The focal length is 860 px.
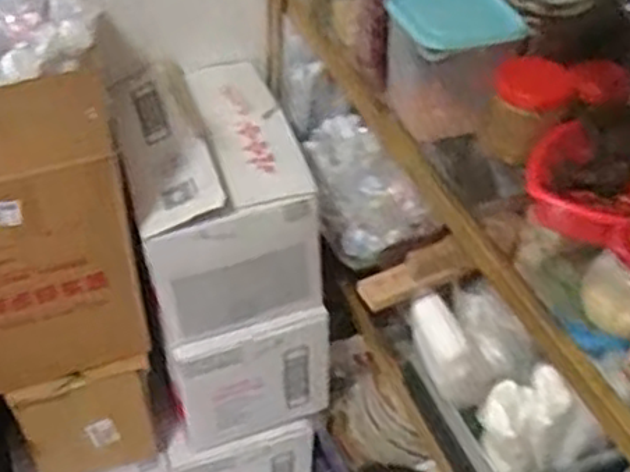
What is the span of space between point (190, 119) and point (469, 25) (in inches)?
17.53

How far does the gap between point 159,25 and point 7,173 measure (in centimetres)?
46.6

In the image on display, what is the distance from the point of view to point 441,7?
38.82 inches

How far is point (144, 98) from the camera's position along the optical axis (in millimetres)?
1297

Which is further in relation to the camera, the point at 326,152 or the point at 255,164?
the point at 326,152

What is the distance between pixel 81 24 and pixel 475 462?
0.682 meters

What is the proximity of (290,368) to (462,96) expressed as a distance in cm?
52.5

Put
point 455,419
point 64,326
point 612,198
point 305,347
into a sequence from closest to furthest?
point 612,198 → point 455,419 → point 64,326 → point 305,347

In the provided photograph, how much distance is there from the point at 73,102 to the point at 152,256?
0.279 m

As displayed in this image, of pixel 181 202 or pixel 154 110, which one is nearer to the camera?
pixel 181 202

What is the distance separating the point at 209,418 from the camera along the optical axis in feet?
4.479

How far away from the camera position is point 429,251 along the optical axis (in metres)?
1.243

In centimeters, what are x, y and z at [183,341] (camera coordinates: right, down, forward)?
(-19.5, 15.7, 127.2)

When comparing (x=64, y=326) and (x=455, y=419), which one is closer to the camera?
(x=455, y=419)

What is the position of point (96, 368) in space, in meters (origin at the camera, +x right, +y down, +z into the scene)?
(-0.319, 0.194, 1.246)

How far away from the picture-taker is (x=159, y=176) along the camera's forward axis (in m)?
1.181

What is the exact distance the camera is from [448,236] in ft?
4.108

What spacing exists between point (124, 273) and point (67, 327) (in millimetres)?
119

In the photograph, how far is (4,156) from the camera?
968 mm

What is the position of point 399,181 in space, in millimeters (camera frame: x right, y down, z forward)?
(130, -85, 1359)

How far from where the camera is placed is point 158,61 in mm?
1348

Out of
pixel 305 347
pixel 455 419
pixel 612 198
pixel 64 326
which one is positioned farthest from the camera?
pixel 305 347

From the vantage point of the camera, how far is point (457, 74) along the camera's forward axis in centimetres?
101.3
